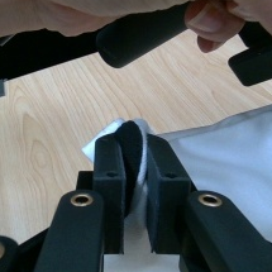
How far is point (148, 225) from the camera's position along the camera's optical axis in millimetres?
84

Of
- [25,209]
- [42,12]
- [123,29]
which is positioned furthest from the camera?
[25,209]

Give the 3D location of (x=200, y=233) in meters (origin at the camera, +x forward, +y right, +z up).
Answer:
(0.062, 0.014, -0.021)

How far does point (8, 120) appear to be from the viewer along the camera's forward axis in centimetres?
34.9

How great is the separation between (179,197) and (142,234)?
0.070 feet

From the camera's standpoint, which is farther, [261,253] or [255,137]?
[255,137]

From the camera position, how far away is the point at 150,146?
94 mm

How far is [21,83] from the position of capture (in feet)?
1.338

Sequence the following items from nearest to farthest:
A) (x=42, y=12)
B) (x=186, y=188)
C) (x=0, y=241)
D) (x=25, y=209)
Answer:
(x=0, y=241) < (x=186, y=188) < (x=42, y=12) < (x=25, y=209)

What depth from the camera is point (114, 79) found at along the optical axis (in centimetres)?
39.9

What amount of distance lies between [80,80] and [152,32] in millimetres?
291

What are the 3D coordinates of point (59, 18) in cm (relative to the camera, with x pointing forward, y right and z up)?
(9.7, -2.8, 4.3)

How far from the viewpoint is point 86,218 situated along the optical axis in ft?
0.199

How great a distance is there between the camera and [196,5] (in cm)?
10.9

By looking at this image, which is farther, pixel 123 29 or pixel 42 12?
pixel 123 29

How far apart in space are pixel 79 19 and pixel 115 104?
0.262m

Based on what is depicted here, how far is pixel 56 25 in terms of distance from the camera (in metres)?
0.100

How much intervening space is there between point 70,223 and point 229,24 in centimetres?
9.6

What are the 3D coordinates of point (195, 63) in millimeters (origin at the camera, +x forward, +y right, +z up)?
(412, 85, 105)

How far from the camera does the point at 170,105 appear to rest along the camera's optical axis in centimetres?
35.2

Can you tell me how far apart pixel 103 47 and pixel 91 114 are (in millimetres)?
203

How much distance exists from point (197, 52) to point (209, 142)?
0.360 meters

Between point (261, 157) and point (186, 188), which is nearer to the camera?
point (186, 188)
